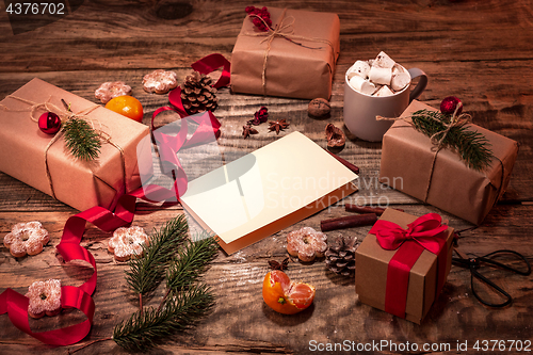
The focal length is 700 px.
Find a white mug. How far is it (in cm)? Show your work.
Location: (377, 108)
Endpoints: (344, 124), (426, 82)
Span in the image = sqrt((426 - 344)^2 + (124 - 82)^2) = 92 px
Physical span: about 12.7 cm
Distance = focal length * physical span / span in the image = 700 * 12.7 / 92 = 96.6 cm
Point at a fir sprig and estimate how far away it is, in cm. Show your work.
Location: (163, 319)
Endpoints: (116, 342), (211, 294)
Span in the image = sqrt((211 - 116)^2 + (342 - 294)^2) = 106 px
Physical span: about 12.2 cm
Distance = focal length * physical span / span in the image = 700 * 12.2 / 106 = 80.6 cm
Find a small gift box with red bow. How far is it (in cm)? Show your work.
Location: (404, 263)
Endpoints: (384, 309), (425, 214)
Span in the image = sqrt((425 - 384)^2 + (309 - 214)^2) = 103 px
Physical span: about 11.5 cm
Distance = focal length * physical span / span in the image = 700 * 11.5 / 103 = 78.2 cm
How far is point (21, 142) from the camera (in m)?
0.93
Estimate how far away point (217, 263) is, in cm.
86.8
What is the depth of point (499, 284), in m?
0.82
